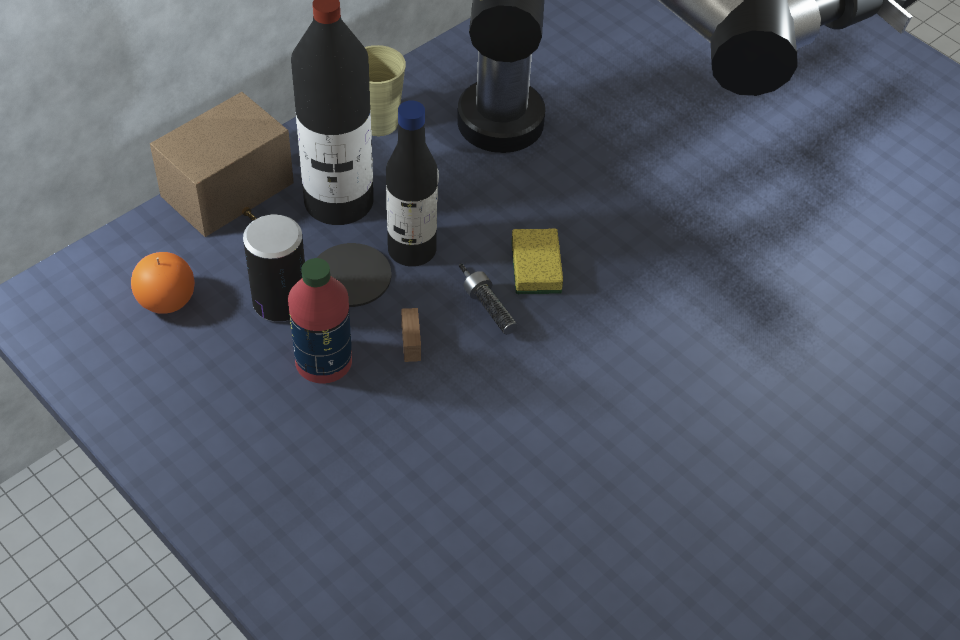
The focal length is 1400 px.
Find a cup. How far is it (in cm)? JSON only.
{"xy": [385, 87], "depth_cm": 177.2}
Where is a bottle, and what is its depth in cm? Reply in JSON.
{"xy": [411, 191], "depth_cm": 160.8}
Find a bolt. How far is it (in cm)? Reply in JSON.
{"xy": [489, 301], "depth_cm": 165.1}
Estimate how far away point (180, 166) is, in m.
1.673
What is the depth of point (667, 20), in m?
2.018
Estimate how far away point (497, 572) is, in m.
1.456
